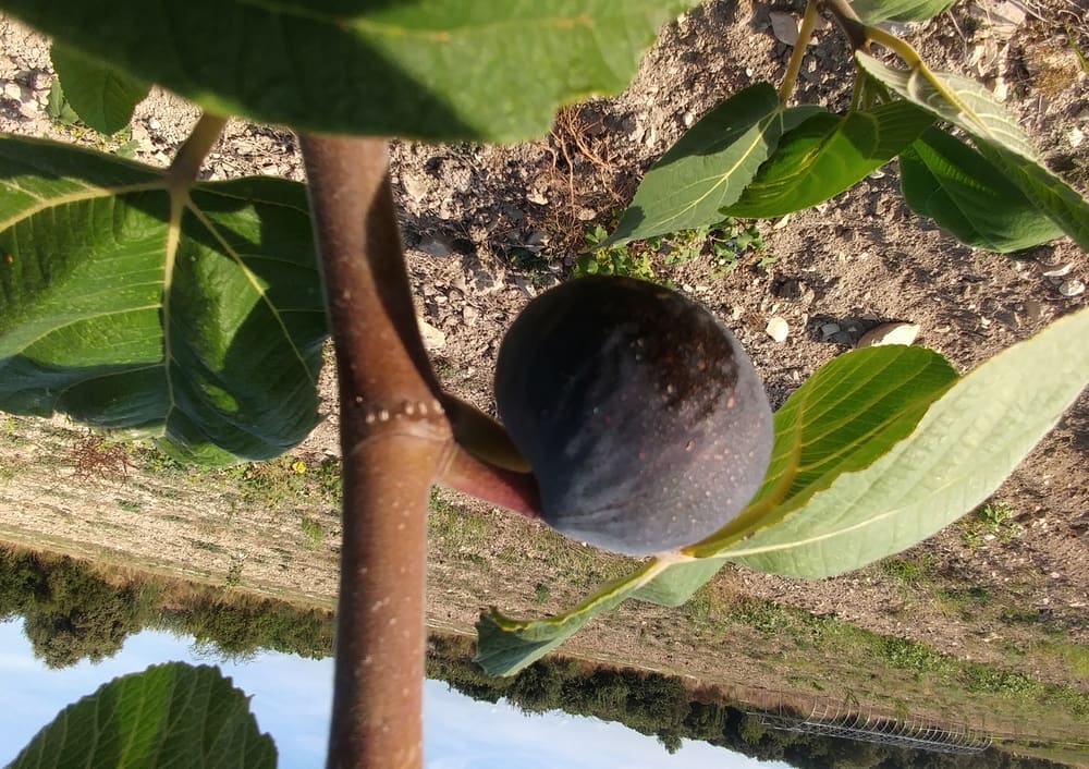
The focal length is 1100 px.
Can you estimate how wide the dark purple fig at (633, 414) actually is? (in cm)
=> 4.7 centimetres
Tell me how far into the scene the dark purple fig at (633, 414) sits, measured from the camera. (in cm)
=> 17.7 centimetres
If you measured straight from the dark purple fig at (633, 414) to the large green leaf at (797, 471) with a ruler, what would you get? (in cm)
=> 4.9 centimetres
what depth is the large green leaf at (797, 471) at
(in cm)
=> 21.0 centimetres
